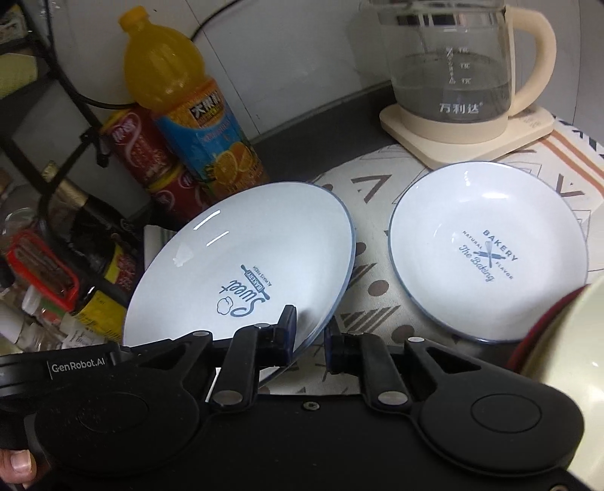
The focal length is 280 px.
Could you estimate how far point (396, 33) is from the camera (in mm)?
203

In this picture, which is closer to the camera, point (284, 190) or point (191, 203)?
point (284, 190)

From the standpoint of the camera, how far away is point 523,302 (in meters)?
0.17

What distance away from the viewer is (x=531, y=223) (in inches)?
7.81

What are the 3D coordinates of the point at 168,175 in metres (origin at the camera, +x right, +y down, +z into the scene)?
(-0.169, -0.088, 0.298)

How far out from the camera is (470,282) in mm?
200

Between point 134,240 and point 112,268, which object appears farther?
point 134,240

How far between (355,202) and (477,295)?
0.16 meters

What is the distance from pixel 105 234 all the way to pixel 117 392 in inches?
10.53

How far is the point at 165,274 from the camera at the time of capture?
21.4 centimetres

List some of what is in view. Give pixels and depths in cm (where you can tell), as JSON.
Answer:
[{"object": "glass kettle", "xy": [461, 72]}, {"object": "orange juice bottle", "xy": [189, 117], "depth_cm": 23.8}]

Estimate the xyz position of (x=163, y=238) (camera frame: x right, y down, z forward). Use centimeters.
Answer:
(-16.7, -1.2, 29.0)

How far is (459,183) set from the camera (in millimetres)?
234

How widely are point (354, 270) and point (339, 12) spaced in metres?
0.33

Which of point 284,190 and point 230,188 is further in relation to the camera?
point 230,188

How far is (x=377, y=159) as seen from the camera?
317 mm

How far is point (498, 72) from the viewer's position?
18.9 centimetres

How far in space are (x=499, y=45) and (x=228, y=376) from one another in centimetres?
32.8
